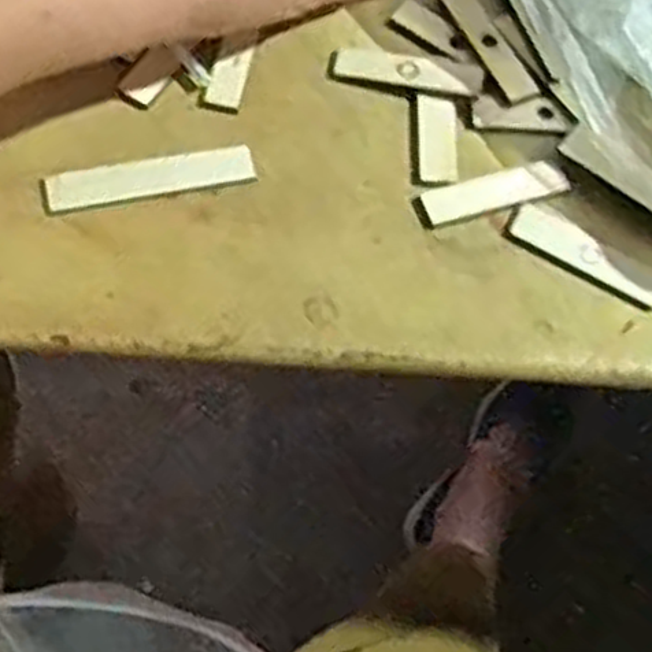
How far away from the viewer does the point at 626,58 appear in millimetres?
403

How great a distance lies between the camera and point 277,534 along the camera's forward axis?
1.093 meters

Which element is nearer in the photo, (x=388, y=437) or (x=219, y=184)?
(x=219, y=184)

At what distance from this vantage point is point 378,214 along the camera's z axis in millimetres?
394

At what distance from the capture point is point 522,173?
1.315ft

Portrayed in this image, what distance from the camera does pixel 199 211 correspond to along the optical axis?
0.386 metres

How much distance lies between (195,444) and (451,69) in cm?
76.1

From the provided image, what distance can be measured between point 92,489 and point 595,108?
83.3 centimetres

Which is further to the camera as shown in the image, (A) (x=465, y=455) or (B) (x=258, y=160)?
(A) (x=465, y=455)

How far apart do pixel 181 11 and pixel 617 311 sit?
0.196 m

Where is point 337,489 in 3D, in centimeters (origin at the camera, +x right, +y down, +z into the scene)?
(1.2, 17.3, 109.2)

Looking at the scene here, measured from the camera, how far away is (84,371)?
1.091m

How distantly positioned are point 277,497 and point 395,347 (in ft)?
2.471

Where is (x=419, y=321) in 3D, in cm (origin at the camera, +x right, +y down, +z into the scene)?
(3.5, -0.2, 37.8)

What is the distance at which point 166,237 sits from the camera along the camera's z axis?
14.94 inches

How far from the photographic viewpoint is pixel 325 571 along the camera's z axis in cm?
107.2

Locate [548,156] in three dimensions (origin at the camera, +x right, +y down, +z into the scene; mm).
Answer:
(89, -68, 408)

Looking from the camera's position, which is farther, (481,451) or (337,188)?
(481,451)

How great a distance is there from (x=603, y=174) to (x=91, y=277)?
201 millimetres

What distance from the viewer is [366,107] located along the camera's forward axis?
41.1 cm

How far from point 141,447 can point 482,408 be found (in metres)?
0.368
